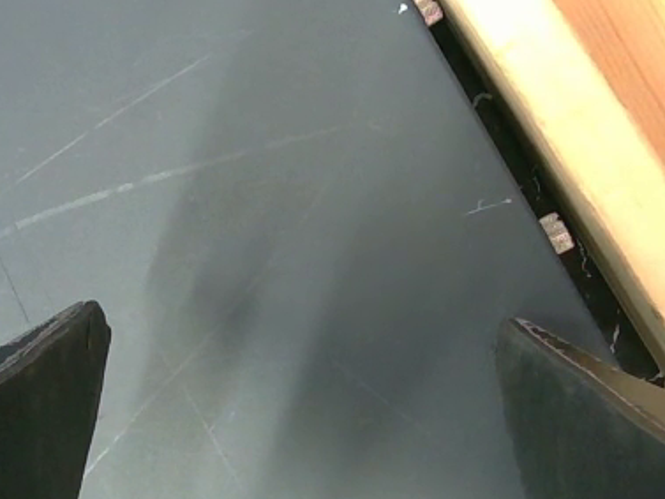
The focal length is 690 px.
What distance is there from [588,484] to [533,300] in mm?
57

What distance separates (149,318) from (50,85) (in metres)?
0.068

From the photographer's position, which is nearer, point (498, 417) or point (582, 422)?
point (582, 422)

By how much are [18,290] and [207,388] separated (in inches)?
2.37

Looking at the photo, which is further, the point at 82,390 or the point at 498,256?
the point at 498,256

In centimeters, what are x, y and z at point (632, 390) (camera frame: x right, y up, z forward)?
(4.3, -2.0, 10.0)

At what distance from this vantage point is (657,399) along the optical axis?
0.317 feet

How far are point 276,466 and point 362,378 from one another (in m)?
0.031

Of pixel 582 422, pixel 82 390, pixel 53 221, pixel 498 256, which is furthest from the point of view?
pixel 53 221

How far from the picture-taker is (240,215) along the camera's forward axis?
0.554 feet

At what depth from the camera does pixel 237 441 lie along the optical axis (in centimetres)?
17.0

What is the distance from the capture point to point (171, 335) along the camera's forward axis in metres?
0.173

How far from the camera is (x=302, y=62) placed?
165 millimetres

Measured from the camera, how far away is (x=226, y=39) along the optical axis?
0.169 meters

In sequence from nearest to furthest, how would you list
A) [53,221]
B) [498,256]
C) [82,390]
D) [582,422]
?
[582,422], [82,390], [498,256], [53,221]

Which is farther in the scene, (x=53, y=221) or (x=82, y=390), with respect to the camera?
(x=53, y=221)

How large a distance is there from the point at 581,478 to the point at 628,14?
0.131m

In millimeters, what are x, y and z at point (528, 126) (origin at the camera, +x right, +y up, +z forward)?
(42, 27, 151)

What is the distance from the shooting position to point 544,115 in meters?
0.145

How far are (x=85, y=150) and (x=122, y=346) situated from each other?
5.2 centimetres

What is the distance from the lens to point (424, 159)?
159 mm

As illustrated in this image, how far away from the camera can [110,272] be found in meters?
0.177

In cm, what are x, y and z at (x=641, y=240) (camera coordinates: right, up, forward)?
(6.2, 0.2, 14.1)
